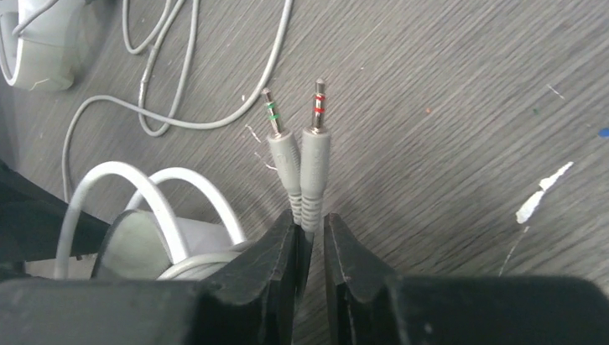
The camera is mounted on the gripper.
Would you say the twin plugs located at (305, 148) is behind the spot at pixel (291, 18), depth-wise, from the camera's view?
No

I need to know which of the spot at pixel (23, 10) and the spot at pixel (250, 208) is farther from the camera.
Measured from the camera, the farther of the spot at pixel (23, 10) and the spot at pixel (250, 208) is the spot at pixel (23, 10).

For this image, is the camera closer to the spot at pixel (201, 237) or not, when compared with the spot at pixel (289, 163)?
No

How far away from the viewer does the spot at pixel (139, 166) sit?
The camera sees the spot at pixel (139, 166) at a depth of 287mm.

Camera distance of the spot at pixel (534, 95)?
The range from the camera to the spot at pixel (534, 95) is 130mm.

